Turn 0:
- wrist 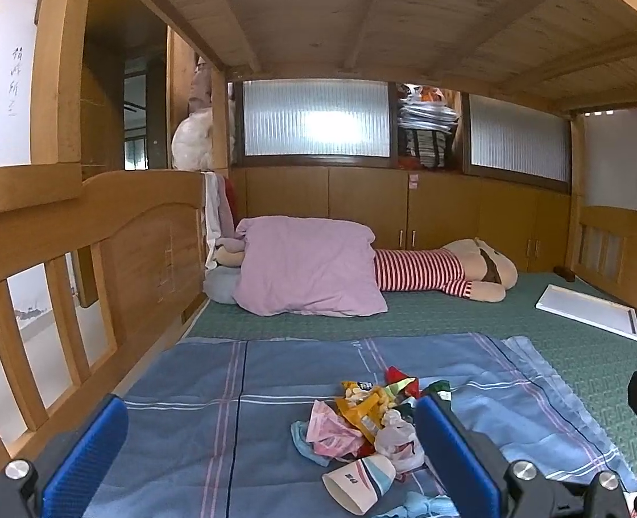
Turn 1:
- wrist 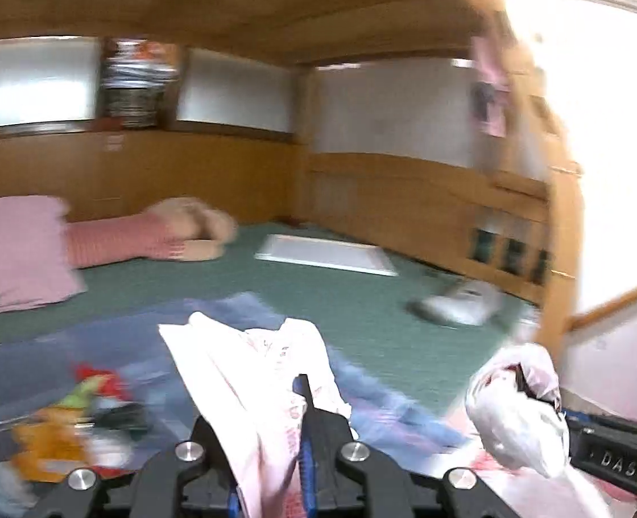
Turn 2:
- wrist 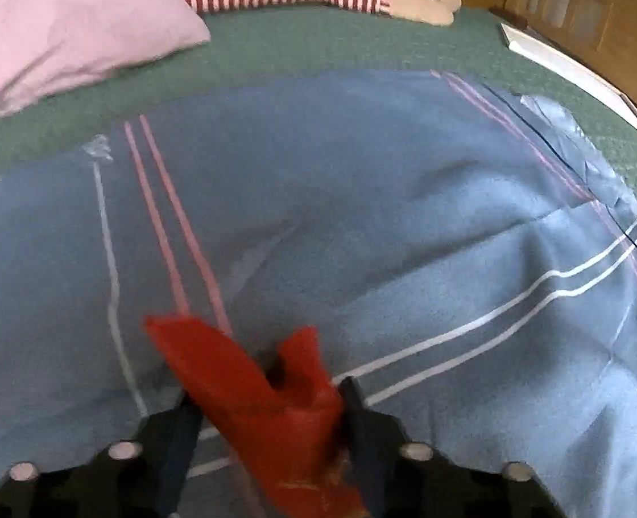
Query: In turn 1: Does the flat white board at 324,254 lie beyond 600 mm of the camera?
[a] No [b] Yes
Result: b
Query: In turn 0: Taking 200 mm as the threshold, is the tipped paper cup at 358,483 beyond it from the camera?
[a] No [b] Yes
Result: b
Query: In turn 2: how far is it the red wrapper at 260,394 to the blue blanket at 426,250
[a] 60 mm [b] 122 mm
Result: b
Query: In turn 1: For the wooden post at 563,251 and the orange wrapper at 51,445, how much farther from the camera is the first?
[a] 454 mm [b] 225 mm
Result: a
